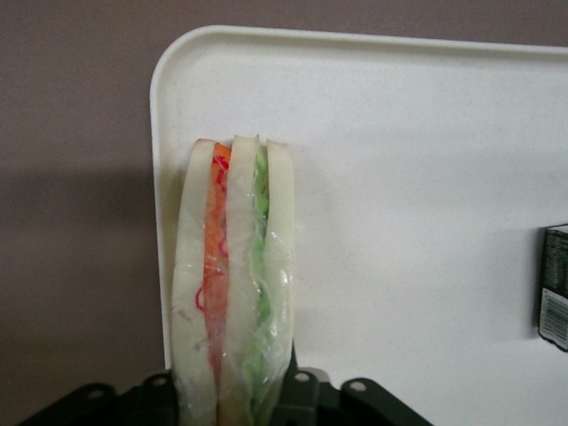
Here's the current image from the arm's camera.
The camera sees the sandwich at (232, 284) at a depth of 0.119 metres.
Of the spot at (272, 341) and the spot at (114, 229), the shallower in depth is the spot at (272, 341).
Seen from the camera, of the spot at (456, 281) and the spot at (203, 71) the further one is the spot at (456, 281).
